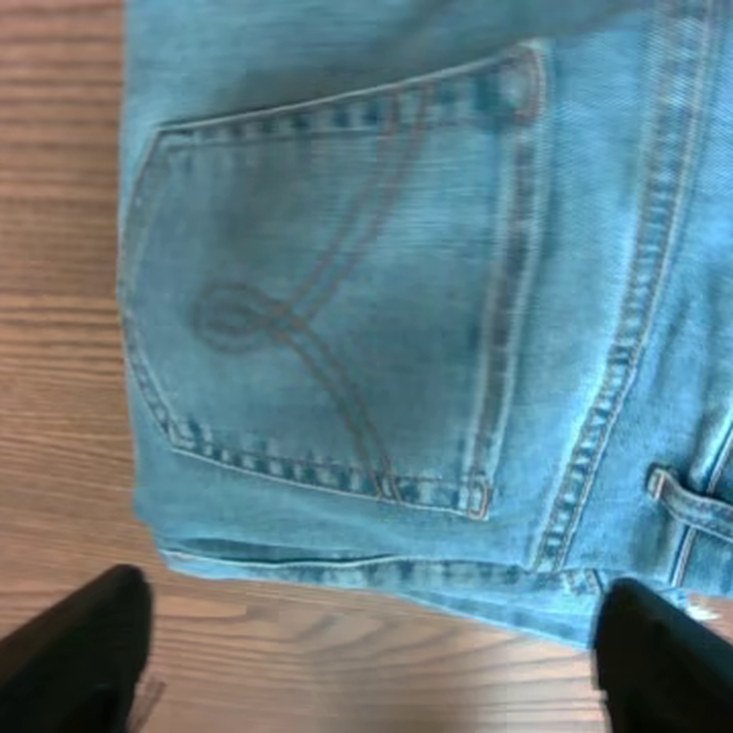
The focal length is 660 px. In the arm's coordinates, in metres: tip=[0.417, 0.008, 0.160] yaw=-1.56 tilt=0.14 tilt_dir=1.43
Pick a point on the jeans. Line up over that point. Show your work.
Jeans: at (565, 251)
Going straight down, the gripper lands at: (435, 296)
Error right in the image ≈ 0.040 m
Error up in the image ≈ 0.018 m
Image right, in the arm's axes = (cos(yaw), sin(yaw)) = (cos(-1.56), sin(-1.56)) = (0.011, -1.000)
Image up, in the arm's axes = (-sin(yaw), cos(yaw)) = (1.000, 0.011)
Move = error right · image right + error up · image up = 0.040 · (0.011, -1.000) + 0.018 · (1.000, 0.011) = (0.018, -0.040) m
Target = tip + move = (0.417, 0.008) + (0.018, -0.040) = (0.435, -0.032) m
Distance to move = √(0.018² + (-0.040)²) = 0.044 m
Lined up before the move (within 0.02 m)? 0.044 ≥ 0.02, so no
